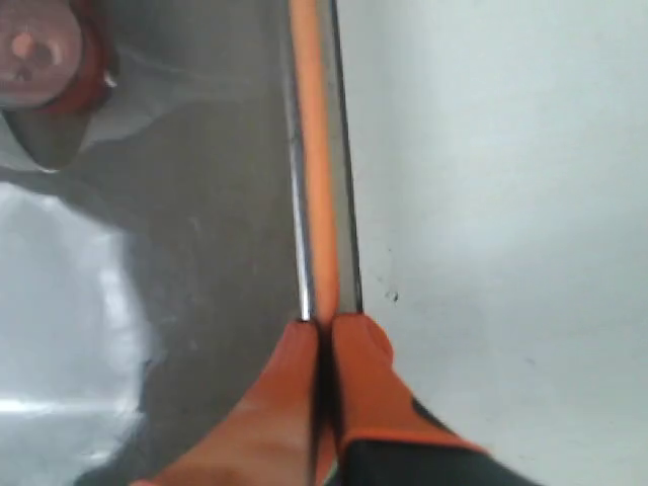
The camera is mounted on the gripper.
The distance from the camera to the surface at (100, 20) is 14 cm.
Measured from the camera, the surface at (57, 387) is 14 cm away.
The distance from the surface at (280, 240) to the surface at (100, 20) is 8 cm.
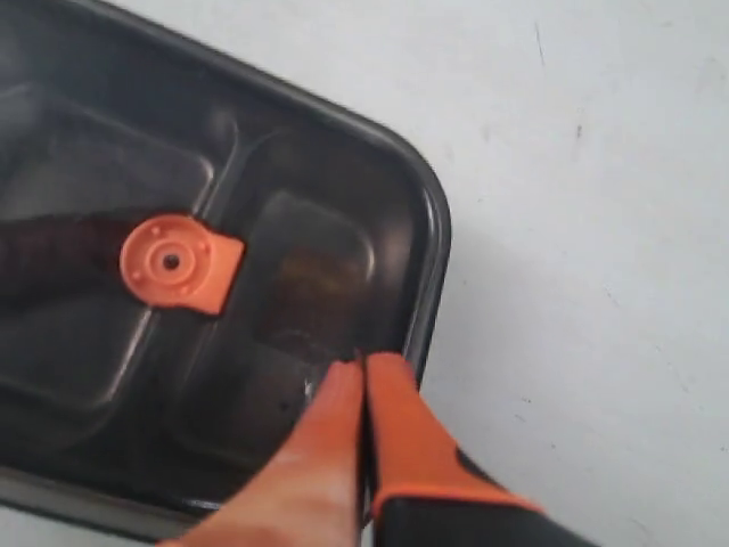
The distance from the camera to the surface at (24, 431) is 23 cm.
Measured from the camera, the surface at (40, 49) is 23 cm away.
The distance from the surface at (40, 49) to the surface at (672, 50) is 36 cm.
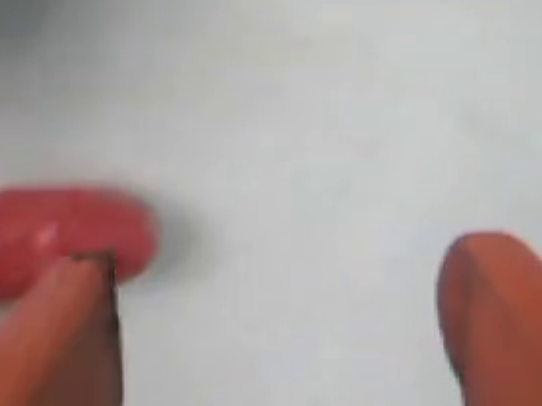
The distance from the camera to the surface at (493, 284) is 11 cm.
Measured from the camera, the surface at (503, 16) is 26 cm away.
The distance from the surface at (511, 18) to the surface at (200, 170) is 9 cm.
